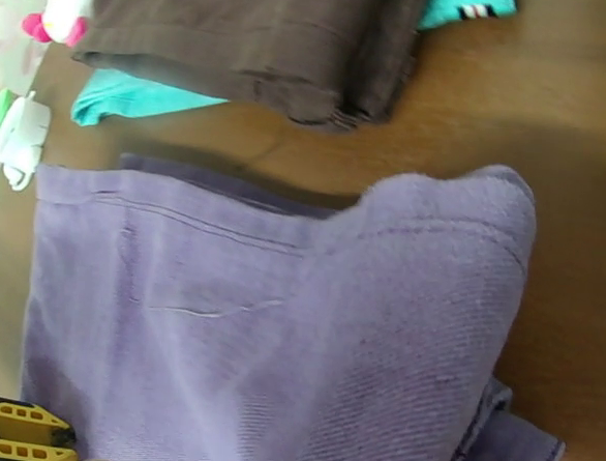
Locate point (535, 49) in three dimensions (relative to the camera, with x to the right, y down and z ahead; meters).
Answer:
(0.109, -0.083, 0.163)

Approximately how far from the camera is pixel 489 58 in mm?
175

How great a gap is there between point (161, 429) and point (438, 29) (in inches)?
9.73

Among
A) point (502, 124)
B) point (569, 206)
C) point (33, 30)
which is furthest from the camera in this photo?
point (33, 30)

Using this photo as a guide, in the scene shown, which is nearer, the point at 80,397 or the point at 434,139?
the point at 434,139

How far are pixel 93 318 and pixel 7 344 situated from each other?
238 mm

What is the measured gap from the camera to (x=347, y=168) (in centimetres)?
20.3

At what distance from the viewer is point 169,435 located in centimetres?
19.5

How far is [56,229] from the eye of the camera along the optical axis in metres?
0.270

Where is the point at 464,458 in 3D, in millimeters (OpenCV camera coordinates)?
(58, 76, 127)

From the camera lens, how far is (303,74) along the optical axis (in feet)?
0.507

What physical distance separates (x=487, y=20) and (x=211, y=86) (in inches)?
5.90

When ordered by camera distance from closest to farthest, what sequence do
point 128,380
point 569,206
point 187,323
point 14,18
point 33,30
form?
point 569,206 < point 187,323 < point 128,380 < point 33,30 < point 14,18

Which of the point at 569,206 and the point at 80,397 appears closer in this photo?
the point at 569,206

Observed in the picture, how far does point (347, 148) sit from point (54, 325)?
9.04 inches

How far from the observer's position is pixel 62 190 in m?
0.263

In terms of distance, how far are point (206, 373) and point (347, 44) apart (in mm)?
146

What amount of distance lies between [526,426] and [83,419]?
9.98 inches

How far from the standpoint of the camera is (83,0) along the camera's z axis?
379mm

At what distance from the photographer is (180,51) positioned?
0.689 feet

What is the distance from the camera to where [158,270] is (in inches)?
8.39

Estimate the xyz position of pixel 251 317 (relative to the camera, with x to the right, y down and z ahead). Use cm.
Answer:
(-2.1, 3.6, 17.8)

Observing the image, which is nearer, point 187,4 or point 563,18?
point 563,18
